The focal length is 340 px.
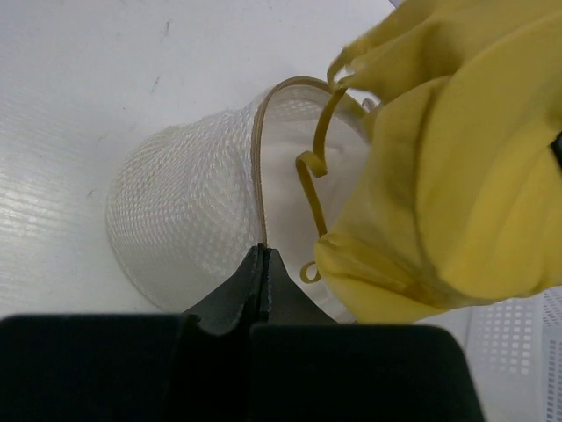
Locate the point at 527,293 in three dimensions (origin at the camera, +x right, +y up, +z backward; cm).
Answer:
(11.4, -3.7, -15.6)

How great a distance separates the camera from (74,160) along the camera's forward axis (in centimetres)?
23.7

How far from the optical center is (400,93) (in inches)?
4.32

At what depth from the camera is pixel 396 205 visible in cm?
12.1

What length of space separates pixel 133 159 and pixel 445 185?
0.212m

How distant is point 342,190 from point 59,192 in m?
0.193

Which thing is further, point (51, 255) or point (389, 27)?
point (51, 255)

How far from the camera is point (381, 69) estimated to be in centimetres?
11.0

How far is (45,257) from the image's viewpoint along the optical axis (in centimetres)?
22.0

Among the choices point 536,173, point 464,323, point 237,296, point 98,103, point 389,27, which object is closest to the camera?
point 237,296

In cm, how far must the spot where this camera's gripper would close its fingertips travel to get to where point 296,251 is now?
9.9

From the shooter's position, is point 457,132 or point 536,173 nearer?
point 457,132

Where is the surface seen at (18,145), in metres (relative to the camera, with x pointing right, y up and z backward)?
(-0.169, 0.044, -0.219)

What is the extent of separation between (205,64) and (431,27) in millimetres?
251

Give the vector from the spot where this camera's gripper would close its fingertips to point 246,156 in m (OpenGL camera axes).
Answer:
(-0.009, 0.043, -0.006)

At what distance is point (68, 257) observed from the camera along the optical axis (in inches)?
8.96

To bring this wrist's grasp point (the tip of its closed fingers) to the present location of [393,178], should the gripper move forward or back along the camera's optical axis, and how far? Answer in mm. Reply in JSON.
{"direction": "back", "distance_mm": 33}

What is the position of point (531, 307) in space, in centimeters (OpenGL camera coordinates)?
(32.3, -12.0, -43.6)

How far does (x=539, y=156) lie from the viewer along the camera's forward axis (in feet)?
0.470

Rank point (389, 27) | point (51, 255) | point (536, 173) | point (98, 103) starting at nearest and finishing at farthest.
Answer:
point (389, 27)
point (536, 173)
point (51, 255)
point (98, 103)

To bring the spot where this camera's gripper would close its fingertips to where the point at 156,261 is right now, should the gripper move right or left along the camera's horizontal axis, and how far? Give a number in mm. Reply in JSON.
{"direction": "left", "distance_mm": 69}

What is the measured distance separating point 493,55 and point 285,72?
11.73 inches

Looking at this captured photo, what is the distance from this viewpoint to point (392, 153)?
112 millimetres

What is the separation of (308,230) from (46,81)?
20.9 centimetres

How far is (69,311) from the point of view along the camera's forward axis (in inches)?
8.81

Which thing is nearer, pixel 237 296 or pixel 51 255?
pixel 237 296

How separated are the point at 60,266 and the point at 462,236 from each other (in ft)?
0.773
